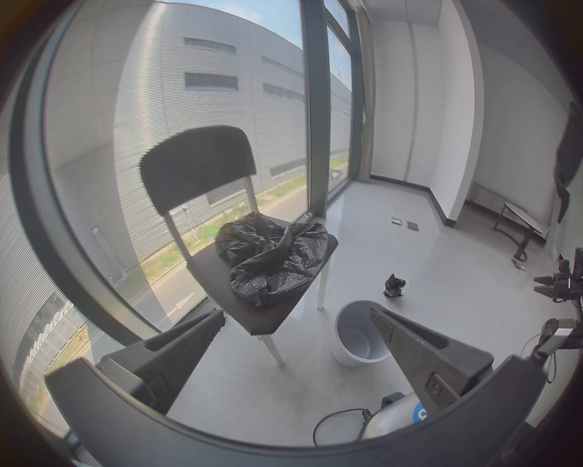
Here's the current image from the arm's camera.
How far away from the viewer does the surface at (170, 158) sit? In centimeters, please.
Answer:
33.2 centimeters
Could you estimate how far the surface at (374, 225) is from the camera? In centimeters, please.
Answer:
136.2 centimeters
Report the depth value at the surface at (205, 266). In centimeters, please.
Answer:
41.4 centimeters
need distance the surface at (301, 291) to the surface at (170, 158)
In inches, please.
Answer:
19.2 inches
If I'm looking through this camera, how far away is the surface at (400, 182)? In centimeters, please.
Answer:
233.6 centimeters
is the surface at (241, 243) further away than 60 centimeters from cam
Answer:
No
